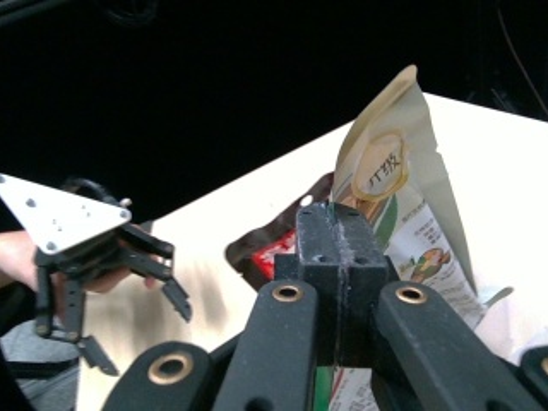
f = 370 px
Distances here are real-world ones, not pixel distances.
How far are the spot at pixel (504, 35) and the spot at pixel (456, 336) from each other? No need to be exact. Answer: 154 cm.
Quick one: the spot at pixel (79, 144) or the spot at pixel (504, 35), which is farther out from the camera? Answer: The spot at pixel (504, 35).
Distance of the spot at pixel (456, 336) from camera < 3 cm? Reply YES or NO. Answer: NO.
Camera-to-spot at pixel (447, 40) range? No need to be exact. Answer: 130 cm.
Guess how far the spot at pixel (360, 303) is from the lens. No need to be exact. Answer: 8 cm.
